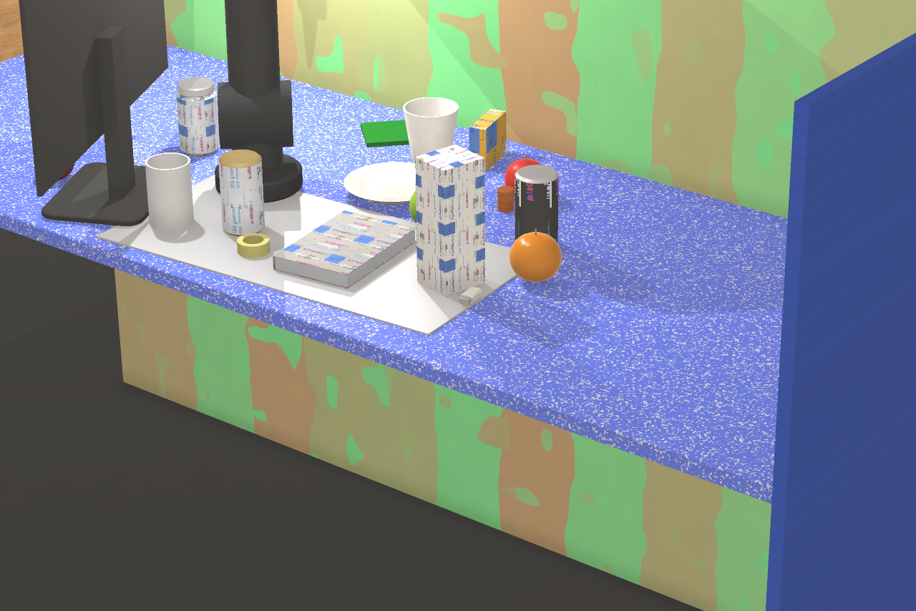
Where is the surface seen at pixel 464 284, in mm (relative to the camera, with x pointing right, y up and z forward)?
(9, 31, 3523)

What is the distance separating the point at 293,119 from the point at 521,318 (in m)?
0.87

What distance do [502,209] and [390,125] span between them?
402mm

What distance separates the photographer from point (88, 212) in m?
3.77

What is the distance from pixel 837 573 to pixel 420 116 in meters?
1.13

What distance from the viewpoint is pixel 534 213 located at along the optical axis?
3.62 m

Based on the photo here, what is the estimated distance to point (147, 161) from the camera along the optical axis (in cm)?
371.7

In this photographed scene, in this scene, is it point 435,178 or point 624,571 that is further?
point 624,571

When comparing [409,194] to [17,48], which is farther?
[17,48]

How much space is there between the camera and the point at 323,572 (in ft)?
14.07

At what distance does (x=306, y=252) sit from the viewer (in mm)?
3599

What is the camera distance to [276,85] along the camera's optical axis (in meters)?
3.80

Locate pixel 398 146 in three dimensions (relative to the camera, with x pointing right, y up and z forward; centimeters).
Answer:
(-10.0, 26.9, 404.3)

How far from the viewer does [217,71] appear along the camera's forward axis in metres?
4.38

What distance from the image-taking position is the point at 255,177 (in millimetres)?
3673

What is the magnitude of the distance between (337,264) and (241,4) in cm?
47.6

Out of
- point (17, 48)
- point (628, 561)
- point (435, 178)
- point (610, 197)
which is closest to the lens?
point (435, 178)
